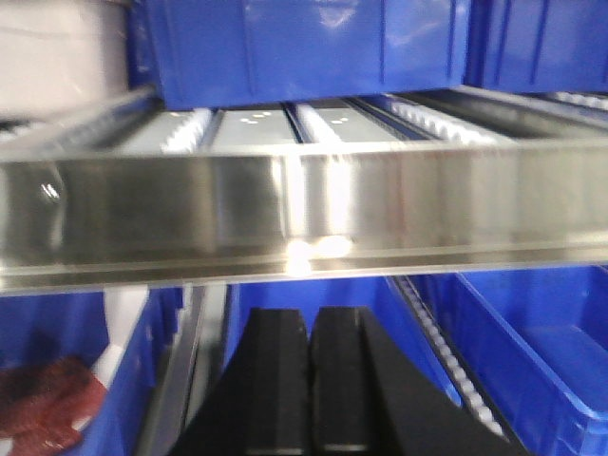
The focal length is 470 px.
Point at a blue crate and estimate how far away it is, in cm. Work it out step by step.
Pixel: (226, 52)
Opposite edges: (156, 54), (465, 54)
Span in the image = 465 - 156 = 309 px
True span: about 43.1 cm
Depth = focal length * true span / span in the image = 470 * 43.1 / 309 = 65.6 cm
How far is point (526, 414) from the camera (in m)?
0.734
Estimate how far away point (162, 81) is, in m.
0.644
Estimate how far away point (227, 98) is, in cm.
66.7
